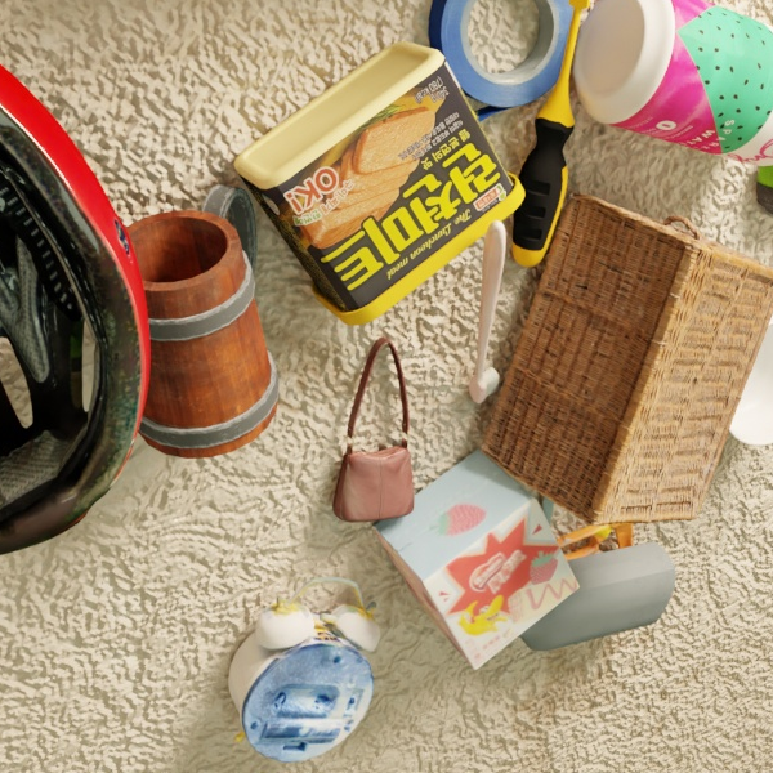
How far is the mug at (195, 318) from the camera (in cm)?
63.5
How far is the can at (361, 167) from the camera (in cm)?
66.7
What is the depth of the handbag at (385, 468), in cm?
75.7
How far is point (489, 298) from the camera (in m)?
0.718
